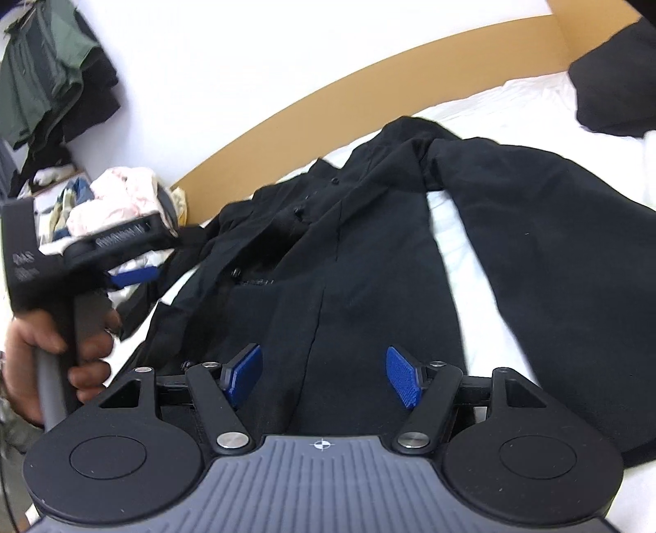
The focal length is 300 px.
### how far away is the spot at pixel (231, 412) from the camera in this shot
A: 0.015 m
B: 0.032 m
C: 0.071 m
C

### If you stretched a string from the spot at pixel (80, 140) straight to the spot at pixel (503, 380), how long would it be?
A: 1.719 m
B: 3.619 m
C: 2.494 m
A

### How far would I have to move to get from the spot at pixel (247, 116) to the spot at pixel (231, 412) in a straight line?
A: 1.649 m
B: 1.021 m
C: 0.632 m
B

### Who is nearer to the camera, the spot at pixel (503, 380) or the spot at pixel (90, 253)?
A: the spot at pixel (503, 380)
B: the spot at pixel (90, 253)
A

